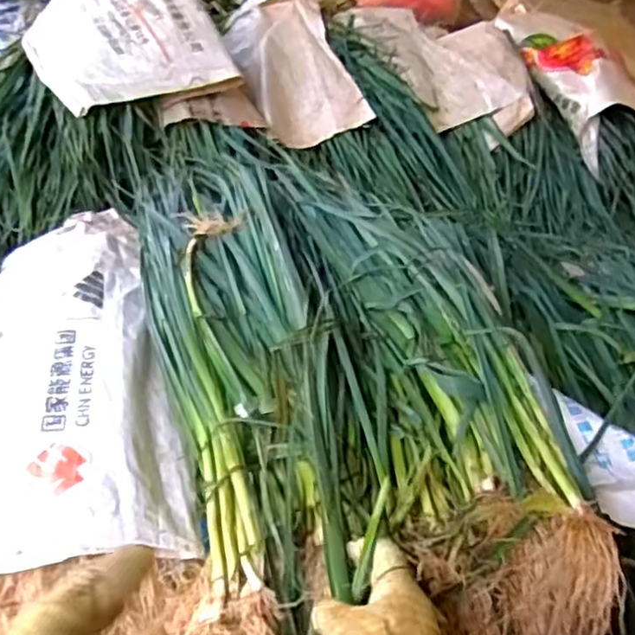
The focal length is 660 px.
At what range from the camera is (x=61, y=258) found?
32.42 inches

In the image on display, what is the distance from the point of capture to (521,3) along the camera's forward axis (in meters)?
1.76

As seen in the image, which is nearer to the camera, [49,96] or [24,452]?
[24,452]

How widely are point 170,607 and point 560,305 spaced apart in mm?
760

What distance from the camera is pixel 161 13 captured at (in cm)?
117.6

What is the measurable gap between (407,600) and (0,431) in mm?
411

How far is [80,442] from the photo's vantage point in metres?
0.59

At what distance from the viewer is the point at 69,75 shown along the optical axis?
111.5cm

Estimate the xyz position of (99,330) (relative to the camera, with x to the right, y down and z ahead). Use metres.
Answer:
(-0.238, 0.015, 0.710)

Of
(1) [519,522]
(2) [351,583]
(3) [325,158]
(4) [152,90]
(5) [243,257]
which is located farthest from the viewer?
(3) [325,158]

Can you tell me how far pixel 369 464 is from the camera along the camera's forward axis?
57.9cm

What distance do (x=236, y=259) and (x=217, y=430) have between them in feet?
0.82

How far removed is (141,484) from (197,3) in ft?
3.18

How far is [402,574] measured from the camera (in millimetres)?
442

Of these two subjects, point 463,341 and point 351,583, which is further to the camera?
point 463,341

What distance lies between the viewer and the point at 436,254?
75.3 cm

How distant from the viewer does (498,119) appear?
4.582 ft

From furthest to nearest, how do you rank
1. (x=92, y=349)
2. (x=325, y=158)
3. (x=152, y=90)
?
(x=325, y=158) > (x=152, y=90) > (x=92, y=349)

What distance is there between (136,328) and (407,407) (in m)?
0.31

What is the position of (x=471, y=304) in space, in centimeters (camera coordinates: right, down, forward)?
(16.2, -1.3, 69.5)

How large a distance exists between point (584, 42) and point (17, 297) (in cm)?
135.7

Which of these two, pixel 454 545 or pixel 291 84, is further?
pixel 291 84

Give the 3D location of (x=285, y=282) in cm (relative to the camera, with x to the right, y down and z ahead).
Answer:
(-3.5, -3.9, 73.3)
